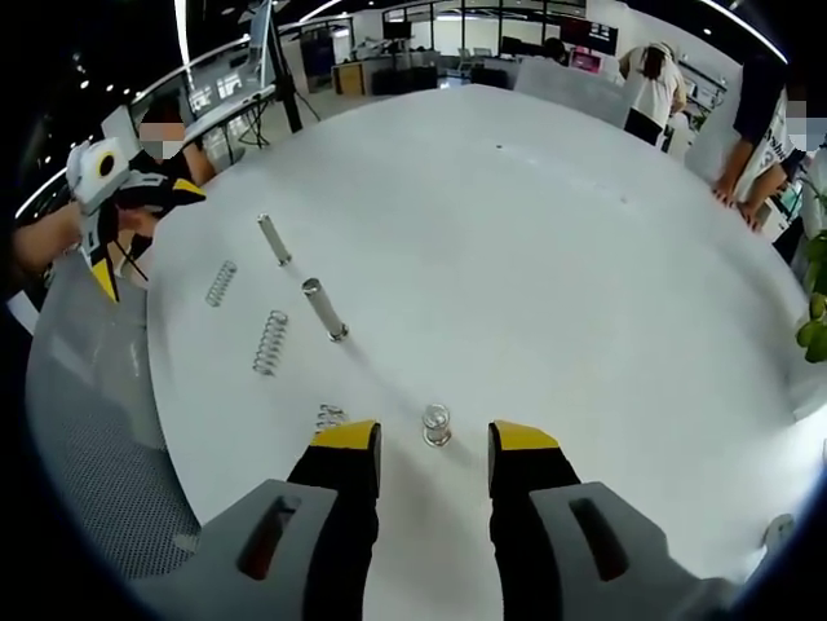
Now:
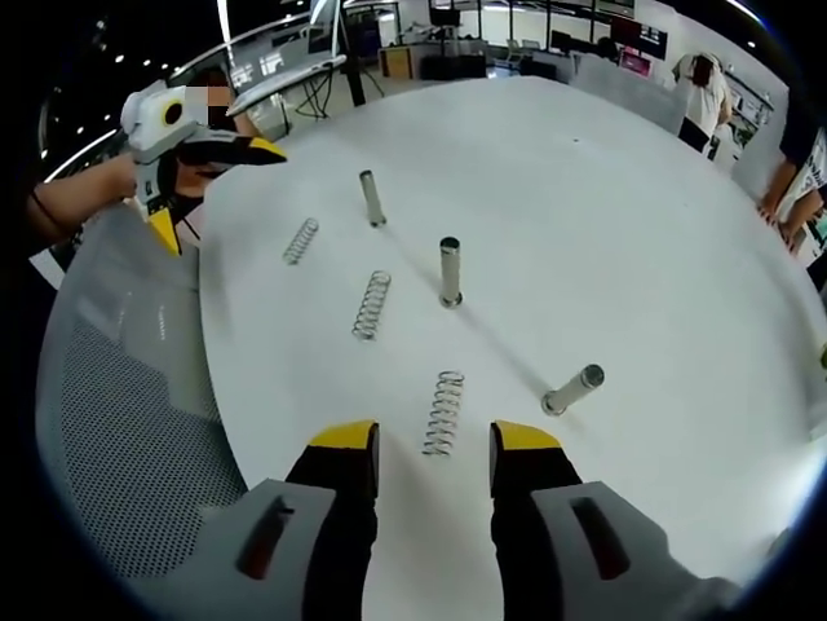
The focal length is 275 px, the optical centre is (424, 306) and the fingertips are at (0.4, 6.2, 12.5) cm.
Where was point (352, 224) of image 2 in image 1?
[264, 263]
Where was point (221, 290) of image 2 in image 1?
[163, 330]
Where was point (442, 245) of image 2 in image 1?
[305, 287]
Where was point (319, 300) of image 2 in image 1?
[232, 340]
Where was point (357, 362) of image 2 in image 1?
[260, 397]
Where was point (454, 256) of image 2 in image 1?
[319, 296]
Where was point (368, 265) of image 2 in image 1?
[272, 304]
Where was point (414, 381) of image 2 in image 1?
[302, 413]
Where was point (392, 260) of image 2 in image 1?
[292, 298]
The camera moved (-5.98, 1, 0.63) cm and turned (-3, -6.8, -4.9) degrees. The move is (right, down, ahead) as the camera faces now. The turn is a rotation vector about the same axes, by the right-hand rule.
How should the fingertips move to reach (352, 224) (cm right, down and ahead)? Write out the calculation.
Match in image 1: (264, 263)
Lens distortion: too large to triangulate
Estimated depth ≈ 25.8 cm
Right of the camera ≈ -7.2 cm
Down from the camera ≈ -8.2 cm
From the fingertips = (right, down, depth) - fingertips = (-7.2, -8.2, 25.8) - (0.4, 6.2, 12.5) = (-7.6, -14.4, 13.3) cm
If I closed now, would that point be between the fingertips? no
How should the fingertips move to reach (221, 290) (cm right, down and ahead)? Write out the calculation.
Match in image 1: (163, 330)
Lens distortion: too large to triangulate
Estimated depth ≈ 23.1 cm
Right of the camera ≈ -21.4 cm
Down from the camera ≈ -1.7 cm
From the fingertips = (right, down, depth) - fingertips = (-21.4, -1.7, 23.1) - (0.4, 6.2, 12.5) = (-21.8, -7.9, 10.6) cm
If I closed now, would that point be between the fingertips? no
